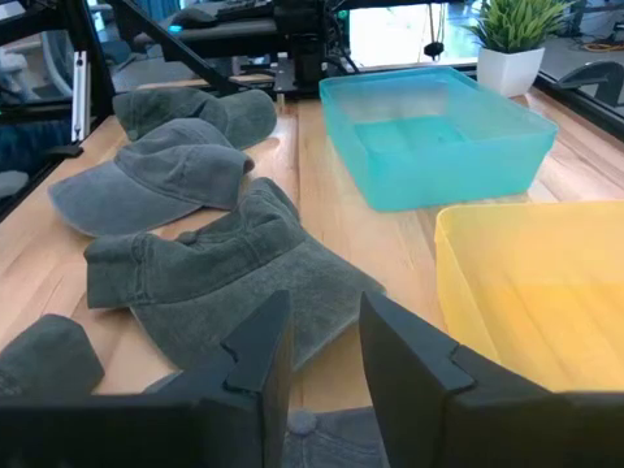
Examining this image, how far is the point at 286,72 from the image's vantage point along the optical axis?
78.4cm

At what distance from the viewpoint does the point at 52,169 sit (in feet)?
1.837

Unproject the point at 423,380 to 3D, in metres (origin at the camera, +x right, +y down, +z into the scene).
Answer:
(0.018, 0.024, 0.070)

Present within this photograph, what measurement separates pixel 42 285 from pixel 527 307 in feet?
1.312

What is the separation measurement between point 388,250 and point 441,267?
86mm

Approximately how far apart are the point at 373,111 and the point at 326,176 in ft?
0.616

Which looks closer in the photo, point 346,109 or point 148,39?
point 346,109

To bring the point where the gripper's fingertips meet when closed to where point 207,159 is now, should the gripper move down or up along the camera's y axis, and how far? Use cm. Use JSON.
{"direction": "up", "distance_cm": 9.4}

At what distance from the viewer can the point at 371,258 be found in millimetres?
368

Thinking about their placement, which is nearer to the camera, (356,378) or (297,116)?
(356,378)

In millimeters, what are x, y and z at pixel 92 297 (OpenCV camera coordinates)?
(-167, 48, 311)

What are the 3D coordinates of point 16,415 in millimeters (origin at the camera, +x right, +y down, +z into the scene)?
(-24, 15, 33)

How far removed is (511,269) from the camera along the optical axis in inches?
12.80

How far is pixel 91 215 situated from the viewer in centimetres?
40.2

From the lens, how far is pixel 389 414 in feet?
0.279

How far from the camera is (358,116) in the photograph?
0.627m

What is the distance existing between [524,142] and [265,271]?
0.907 ft

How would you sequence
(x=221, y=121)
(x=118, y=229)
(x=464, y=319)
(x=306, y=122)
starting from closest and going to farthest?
1. (x=464, y=319)
2. (x=118, y=229)
3. (x=221, y=121)
4. (x=306, y=122)

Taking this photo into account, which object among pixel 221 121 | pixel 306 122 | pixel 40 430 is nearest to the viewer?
pixel 40 430

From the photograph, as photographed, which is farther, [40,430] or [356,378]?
[356,378]

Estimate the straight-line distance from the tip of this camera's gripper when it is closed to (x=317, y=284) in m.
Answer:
0.164

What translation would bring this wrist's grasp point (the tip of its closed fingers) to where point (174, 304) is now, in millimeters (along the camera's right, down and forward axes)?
(-100, 30, 176)

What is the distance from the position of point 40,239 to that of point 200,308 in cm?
25.2

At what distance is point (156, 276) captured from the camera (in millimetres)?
294

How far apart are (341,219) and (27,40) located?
0.676 meters

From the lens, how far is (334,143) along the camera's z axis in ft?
1.842

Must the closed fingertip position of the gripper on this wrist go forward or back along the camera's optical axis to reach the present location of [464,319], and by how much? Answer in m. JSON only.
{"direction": "forward", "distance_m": 0.138}
